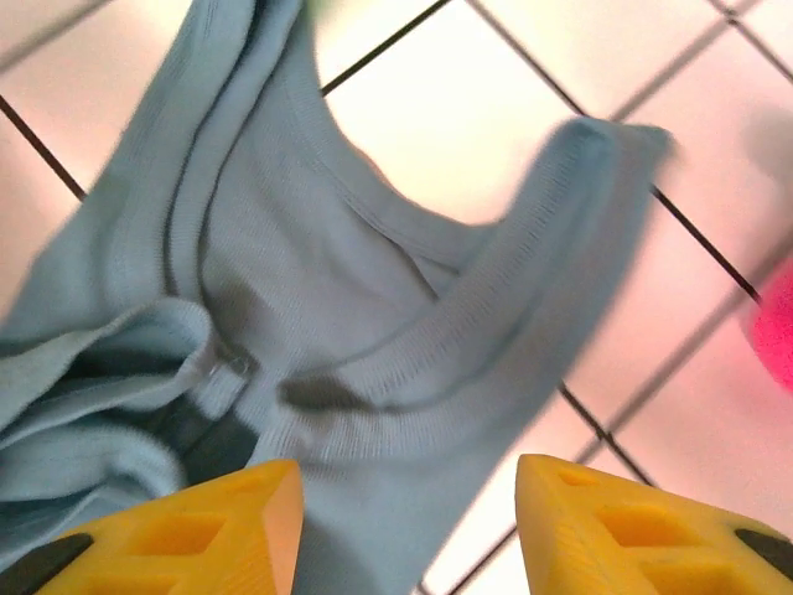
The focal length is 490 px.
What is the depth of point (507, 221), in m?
0.222
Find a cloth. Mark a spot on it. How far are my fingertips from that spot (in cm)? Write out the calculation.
Where the fingertips would meet: at (406, 483), depth ≈ 9.3 cm
Cloth: at (243, 304), depth ≈ 20.8 cm
Ahead = object depth - fingertip depth = 20.8 - 9.3 = 11.5 cm
Right of the fingertips ≈ -6.7 cm
Down from the fingertips ≈ -3.4 cm
Total distance = √(ahead² + right² + down²) = √(11.5² + (-6.7)² + (-3.4)²) = 13.7 cm
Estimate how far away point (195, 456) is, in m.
0.192
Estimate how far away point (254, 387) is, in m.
0.203
